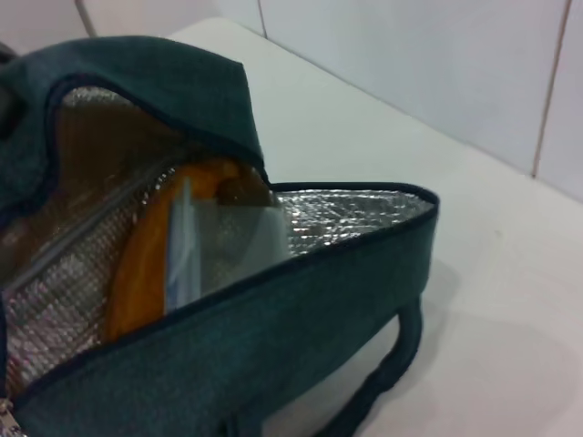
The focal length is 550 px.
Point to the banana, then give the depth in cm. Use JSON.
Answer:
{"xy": [138, 274], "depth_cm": 33.3}

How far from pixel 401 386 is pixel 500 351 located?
70 millimetres

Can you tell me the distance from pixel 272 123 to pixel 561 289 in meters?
0.31

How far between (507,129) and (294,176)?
18.4cm

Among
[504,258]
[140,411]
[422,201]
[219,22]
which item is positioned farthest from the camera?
[219,22]

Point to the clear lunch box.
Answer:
(223, 240)

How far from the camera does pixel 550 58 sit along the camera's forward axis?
38.2cm

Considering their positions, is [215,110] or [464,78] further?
[464,78]

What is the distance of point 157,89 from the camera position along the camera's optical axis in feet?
0.82

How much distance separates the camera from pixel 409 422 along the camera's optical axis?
0.34 m

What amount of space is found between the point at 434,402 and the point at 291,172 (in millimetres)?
242

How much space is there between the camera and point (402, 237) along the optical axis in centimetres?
27.7

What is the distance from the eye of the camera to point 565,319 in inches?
14.78

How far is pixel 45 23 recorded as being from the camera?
131.4cm

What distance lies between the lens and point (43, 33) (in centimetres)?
132.8

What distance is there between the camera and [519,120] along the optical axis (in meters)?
0.43

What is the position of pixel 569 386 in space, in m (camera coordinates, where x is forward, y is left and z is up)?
(0.345, -0.169, -0.102)

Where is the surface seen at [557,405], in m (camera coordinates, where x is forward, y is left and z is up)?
(0.338, -0.158, -0.112)

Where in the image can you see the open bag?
[301, 319]

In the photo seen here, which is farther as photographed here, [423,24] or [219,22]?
[219,22]
